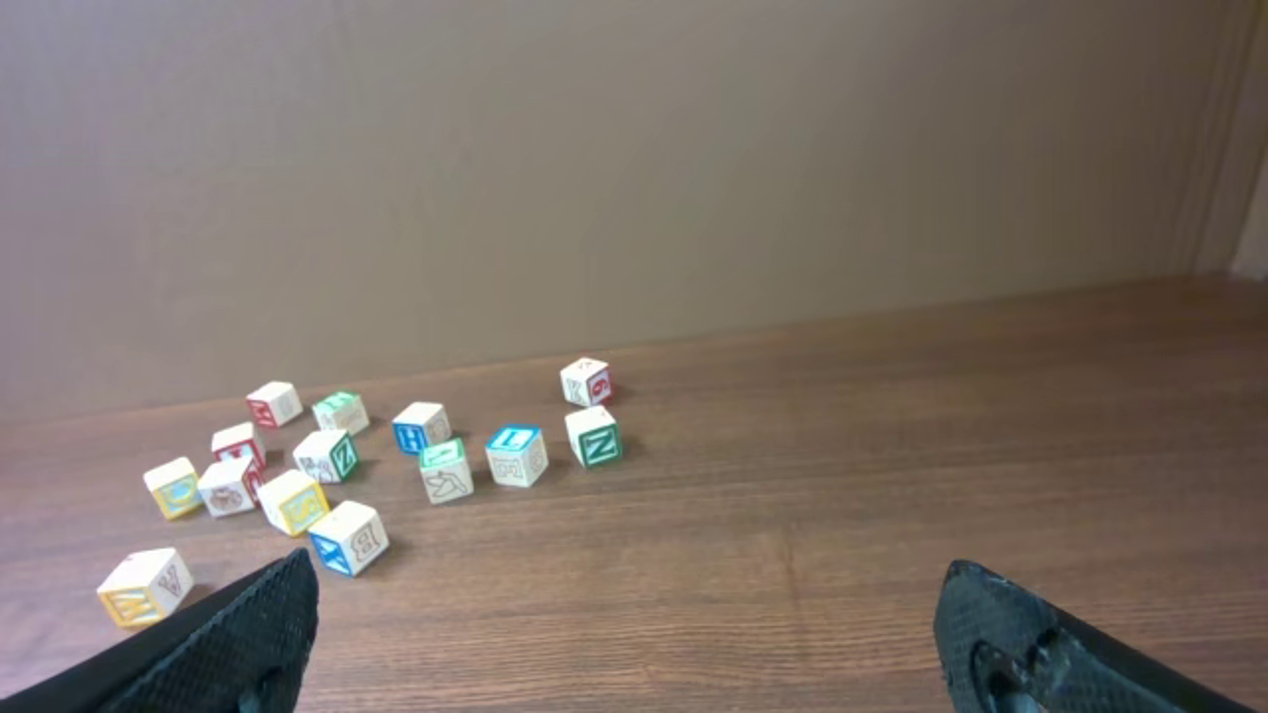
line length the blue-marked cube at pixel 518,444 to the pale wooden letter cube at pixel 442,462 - 2 in
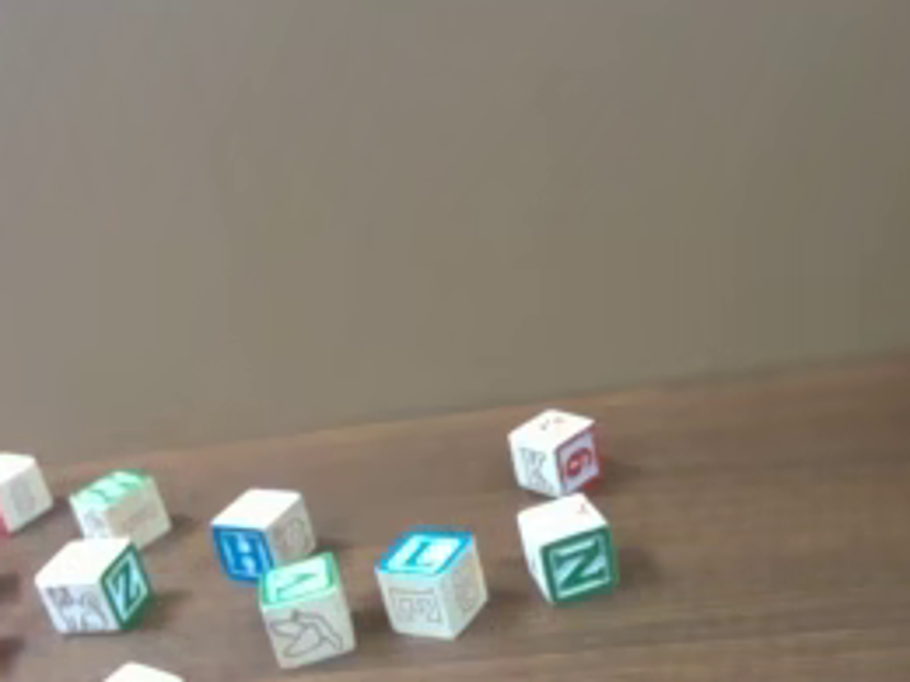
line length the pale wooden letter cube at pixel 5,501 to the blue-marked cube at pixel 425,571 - 11 in
